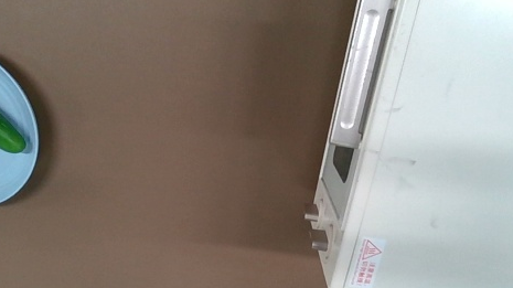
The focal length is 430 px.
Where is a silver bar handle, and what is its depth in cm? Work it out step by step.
Pixel: (375, 0)
Endpoints: (345, 63), (373, 69)
Apparent span = sqrt((373 - 345)^2 + (69 - 63)^2) = 29 px
Actual span ≈ 2.4 cm
Depth = focal length * actual span / apparent span = 430 * 2.4 / 29 = 35.6 cm
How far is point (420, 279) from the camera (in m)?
0.406
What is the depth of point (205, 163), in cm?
59.0
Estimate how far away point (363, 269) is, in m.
0.404
